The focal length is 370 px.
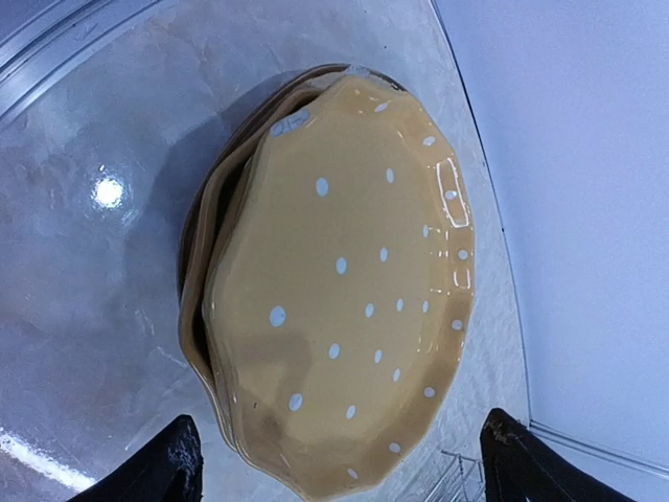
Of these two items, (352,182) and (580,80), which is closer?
(352,182)

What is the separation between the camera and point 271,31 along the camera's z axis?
0.16 metres

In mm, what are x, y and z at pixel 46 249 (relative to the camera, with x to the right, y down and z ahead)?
(-114, -1, 114)

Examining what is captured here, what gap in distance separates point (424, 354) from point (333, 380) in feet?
0.29

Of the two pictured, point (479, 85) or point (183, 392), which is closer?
point (183, 392)

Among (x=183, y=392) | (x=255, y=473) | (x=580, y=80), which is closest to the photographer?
(x=183, y=392)

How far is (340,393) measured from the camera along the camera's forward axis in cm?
16.0

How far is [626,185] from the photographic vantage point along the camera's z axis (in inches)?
10.92

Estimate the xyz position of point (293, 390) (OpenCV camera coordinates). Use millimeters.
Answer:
(-17, 54, 137)

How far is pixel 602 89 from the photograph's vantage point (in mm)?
233

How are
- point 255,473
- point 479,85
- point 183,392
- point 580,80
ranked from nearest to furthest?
point 183,392 → point 255,473 → point 580,80 → point 479,85

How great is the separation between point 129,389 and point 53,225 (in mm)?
82

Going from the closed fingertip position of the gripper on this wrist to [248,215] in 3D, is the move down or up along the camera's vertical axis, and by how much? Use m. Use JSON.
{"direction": "up", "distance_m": 0.061}

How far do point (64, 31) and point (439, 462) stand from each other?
20.83 inches

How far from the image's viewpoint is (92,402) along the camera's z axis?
133 millimetres

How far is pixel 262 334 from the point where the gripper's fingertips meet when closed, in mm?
46

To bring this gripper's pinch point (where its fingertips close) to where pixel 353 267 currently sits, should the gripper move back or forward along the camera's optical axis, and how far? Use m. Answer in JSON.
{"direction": "forward", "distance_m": 0.067}

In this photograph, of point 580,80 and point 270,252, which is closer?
point 270,252

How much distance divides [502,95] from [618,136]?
11.9cm

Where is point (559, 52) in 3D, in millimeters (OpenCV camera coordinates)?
(188, -167, 238)

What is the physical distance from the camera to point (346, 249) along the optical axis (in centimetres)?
15.6

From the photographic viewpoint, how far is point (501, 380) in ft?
1.67

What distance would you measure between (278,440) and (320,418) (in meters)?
0.03

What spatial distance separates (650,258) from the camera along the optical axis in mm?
306

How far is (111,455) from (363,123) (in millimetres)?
200

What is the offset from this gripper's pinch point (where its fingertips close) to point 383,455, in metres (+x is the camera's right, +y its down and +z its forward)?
(0.024, 0.059, 0.083)

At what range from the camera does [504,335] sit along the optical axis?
18.40 inches
